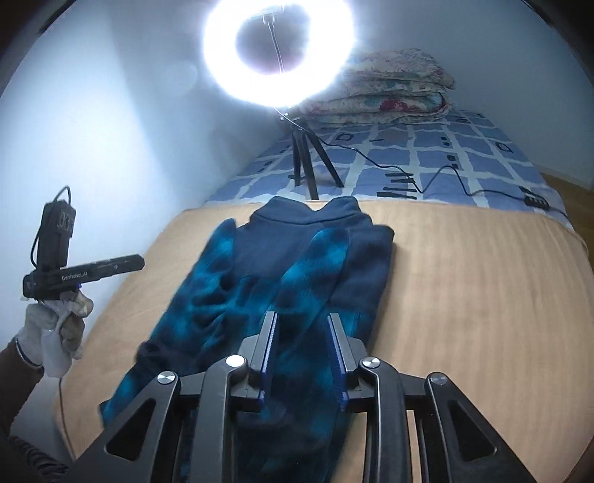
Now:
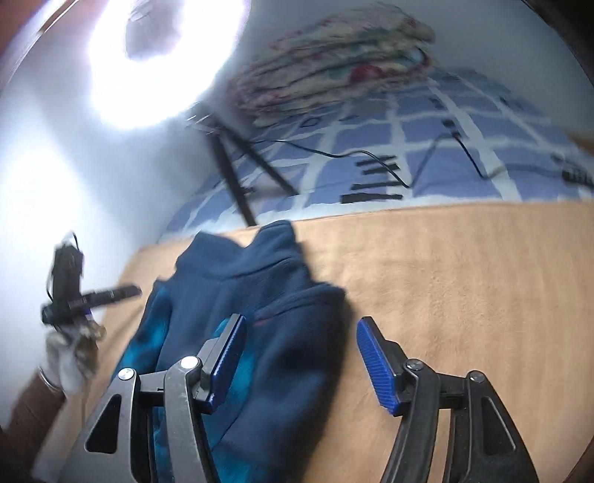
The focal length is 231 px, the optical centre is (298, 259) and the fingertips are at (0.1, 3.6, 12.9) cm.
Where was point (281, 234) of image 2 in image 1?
[350, 203]
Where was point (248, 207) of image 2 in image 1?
[315, 187]
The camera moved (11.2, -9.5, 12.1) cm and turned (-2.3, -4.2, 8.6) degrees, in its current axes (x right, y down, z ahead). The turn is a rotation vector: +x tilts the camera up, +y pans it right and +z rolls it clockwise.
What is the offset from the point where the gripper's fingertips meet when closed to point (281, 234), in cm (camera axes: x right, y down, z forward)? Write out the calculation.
In image 1: (350, 203)
Lens distortion: small
Corrected for the turn = (350, 203) rotated by (2.3, 4.2, -8.6) degrees = (359, 183)
Disparity in x = 359 − 281 = 78 px
Pixels from centre = 359 − 298 = 61 px
Depth = (focal length × move right − pixels from centre × move ahead) ÷ disparity = (231 × 11.2 − 61 × 12.1) ÷ 78 = (2587.2 − 738.1) ÷ 78 = 1849.1 ÷ 78 = 23.7 cm
Right of the camera = (x − centre x) × depth ÷ focal length = (281 − 298) × 23.7 ÷ 231 = -1.7 cm
Down from the camera = (y − centre y) × depth ÷ focal length = (234 − 259) × 23.7 ÷ 231 = -2.6 cm
From the fingertips = (right, down, depth) − fingertips = (-1.7, -2.6, 23.7) − (0.1, 3.6, 12.9) = (-1.8, -6.2, 10.8) cm
Would the fingertips close on that exact spot? no
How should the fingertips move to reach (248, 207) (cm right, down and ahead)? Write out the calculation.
In image 1: (315, 187)
Lens distortion: small
Corrected for the turn = (315, 187) rotated by (2.3, 4.2, -8.6) degrees = (321, 173)
Disparity in x = 321 − 248 = 73 px
Pixels from centre = 321 − 298 = 23 px
Depth = (focal length × move right − pixels from centre × move ahead) ÷ disparity = (231 × 11.2 − 23 × 12.1) ÷ 73 = (2587.2 − 278.3) ÷ 73 = 2308.9 ÷ 73 = 31.6 cm
Right of the camera ≈ -7.1 cm
Down from the camera ≈ -7.4 cm
From the fingertips = (right, down, depth) − fingertips = (-7.1, -7.4, 31.6) − (0.1, 3.6, 12.9) = (-7.2, -11.0, 18.7) cm
Would the fingertips close on that exact spot? no
